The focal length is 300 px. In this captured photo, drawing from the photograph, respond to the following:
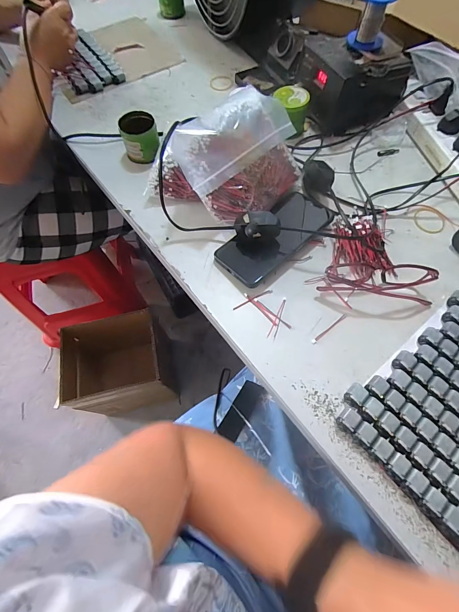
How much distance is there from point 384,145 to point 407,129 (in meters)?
0.051

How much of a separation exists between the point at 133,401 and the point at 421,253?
935 mm

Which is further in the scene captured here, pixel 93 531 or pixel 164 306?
pixel 164 306

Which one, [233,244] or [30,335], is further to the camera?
[30,335]

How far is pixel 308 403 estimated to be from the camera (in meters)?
0.336

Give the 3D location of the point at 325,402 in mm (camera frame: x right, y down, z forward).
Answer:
(107, 107, 337)

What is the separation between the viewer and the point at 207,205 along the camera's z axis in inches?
16.55

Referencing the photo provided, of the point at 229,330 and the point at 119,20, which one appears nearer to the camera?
the point at 229,330

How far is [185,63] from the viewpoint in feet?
1.997

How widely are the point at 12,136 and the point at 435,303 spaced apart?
67.8 cm

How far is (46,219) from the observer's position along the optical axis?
65.6cm

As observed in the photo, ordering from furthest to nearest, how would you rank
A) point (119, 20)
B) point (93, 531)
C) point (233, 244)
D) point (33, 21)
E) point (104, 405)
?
1. point (104, 405)
2. point (119, 20)
3. point (33, 21)
4. point (233, 244)
5. point (93, 531)

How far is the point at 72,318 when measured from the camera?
1076mm

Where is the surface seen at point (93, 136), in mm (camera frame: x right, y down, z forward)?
(-234, -292, 520)

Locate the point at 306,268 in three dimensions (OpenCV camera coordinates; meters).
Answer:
(0.104, -0.051, 0.408)

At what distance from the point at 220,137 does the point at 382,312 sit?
0.303 meters

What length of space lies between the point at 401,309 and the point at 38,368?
1.230 metres

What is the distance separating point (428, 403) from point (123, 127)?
0.544 metres

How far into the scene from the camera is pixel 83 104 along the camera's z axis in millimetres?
552

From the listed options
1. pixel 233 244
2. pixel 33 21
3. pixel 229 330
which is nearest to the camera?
pixel 229 330

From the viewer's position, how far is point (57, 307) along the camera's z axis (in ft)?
4.467

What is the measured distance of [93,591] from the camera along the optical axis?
0.130m

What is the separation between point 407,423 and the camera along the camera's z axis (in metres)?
0.314
